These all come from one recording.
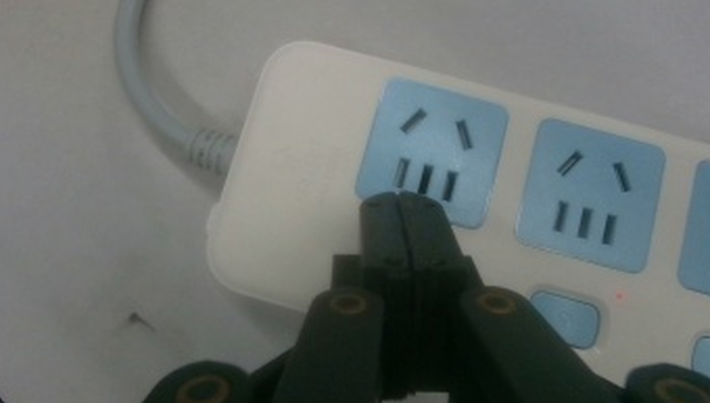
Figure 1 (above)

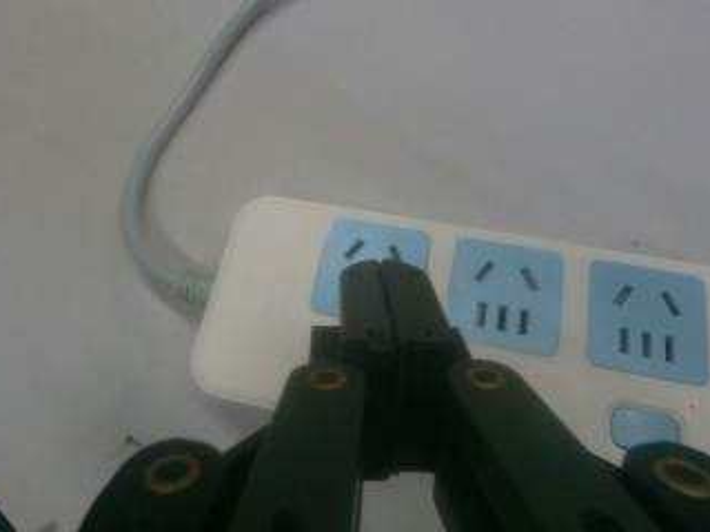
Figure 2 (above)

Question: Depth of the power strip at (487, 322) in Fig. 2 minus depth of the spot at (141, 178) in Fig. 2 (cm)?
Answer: about -5.0 centimetres

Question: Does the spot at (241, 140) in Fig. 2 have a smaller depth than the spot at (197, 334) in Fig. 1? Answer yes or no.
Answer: no

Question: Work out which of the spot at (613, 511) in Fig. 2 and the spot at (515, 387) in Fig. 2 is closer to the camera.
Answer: the spot at (613, 511) in Fig. 2

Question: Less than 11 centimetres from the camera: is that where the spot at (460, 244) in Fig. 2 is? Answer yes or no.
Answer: no

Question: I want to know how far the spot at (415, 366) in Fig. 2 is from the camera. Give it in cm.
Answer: about 7.8 centimetres

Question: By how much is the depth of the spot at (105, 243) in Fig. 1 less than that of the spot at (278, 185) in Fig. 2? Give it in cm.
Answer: 5.7 centimetres

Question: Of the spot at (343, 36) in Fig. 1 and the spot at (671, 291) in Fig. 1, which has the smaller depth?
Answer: the spot at (671, 291) in Fig. 1

